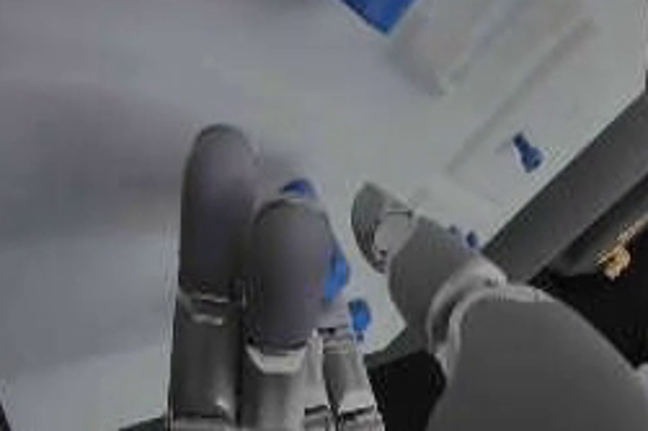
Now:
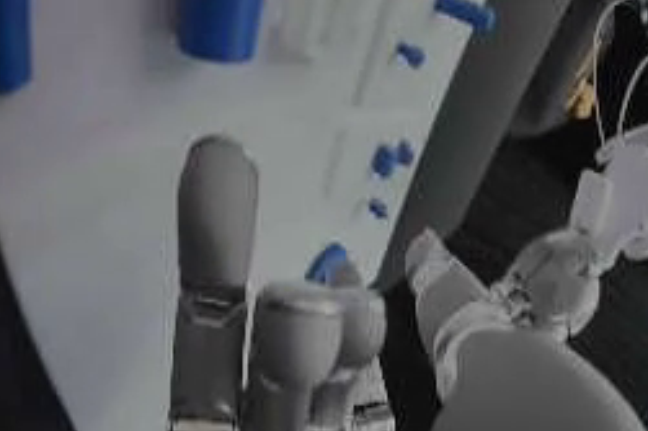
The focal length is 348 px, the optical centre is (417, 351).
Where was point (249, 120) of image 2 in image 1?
[337, 116]
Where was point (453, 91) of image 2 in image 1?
[530, 207]
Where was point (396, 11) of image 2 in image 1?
[531, 98]
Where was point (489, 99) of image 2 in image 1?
[551, 229]
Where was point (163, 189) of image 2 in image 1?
[196, 137]
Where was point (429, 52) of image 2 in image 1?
[541, 161]
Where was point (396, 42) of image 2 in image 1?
[517, 131]
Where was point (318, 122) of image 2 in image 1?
[407, 168]
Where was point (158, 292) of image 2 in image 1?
[144, 263]
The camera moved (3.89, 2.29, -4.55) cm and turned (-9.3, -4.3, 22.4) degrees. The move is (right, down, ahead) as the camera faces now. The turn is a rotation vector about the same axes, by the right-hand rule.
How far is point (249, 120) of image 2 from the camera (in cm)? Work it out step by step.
Match in image 1: (337, 116)
Lens distortion: too large to triangulate
Depth by eye ~ 16.3 cm
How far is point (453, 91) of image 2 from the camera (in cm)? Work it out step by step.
Match in image 1: (530, 207)
Lens distortion: too large to triangulate
Depth by eye ~ 37.0 cm
